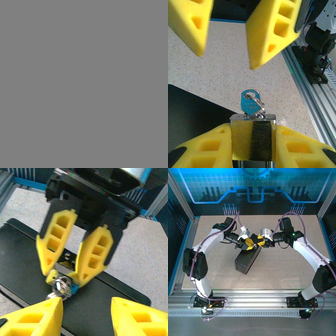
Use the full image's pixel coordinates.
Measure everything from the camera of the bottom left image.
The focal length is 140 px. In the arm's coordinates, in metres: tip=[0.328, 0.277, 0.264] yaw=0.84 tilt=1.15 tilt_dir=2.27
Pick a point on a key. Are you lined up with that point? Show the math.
Key: pixel (74, 289)
Spot straight below the gripper: (68, 324)
Gap right in the picture ≈ -0.002 m
Gap up in the picture ≈ 0.025 m
Picture right, in the arm's axes = (cos(yaw), sin(yaw)) = (cos(0.84), sin(0.84)) = (0.667, 0.745)
Picture up, in the arm's axes = (-sin(yaw), cos(yaw)) = (-0.745, 0.667)
Move = gap right * picture right + gap up * picture up = -0.002 * (0.667, 0.745) + 0.025 * (-0.745, 0.667) = (-0.020, 0.015) m
Target = tip + move = (0.328, 0.277) + (-0.020, 0.015) = (0.308, 0.292) m
Distance to move = sqrt((-0.020)^2 + 0.015^2) = 0.025 m
Lined up (within 0.02 m)? 0.025 >= 0.02, so no
